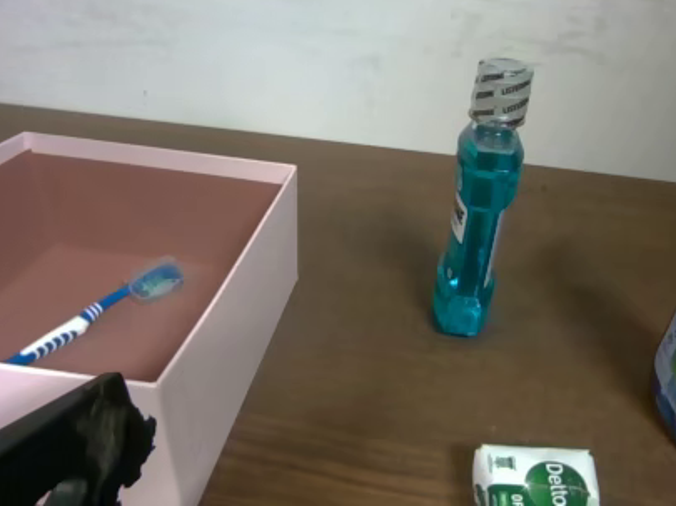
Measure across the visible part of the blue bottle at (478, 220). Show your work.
Actual span ≈ 17.6 cm
Edge pixels: (460, 334), (505, 59)
Apparent span = √((505 - 460)² + (334 - 59)²) = 279 px
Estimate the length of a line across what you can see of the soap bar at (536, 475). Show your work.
Actual span ≈ 5.4 cm
Edge pixels: (473, 475), (595, 475)
Apparent span = 595 - 473 = 122 px
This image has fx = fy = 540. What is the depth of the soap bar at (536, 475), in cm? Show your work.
Depth = focal length × actual span / apparent span = 540 × 5.4 / 122 = 23.9 cm
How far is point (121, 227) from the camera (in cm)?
39.6
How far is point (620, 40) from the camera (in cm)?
55.1
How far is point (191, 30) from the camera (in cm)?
59.2
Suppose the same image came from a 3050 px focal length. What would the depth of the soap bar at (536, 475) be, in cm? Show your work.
Depth = focal length × actual span / apparent span = 3050 × 5.4 / 122 = 135.0 cm
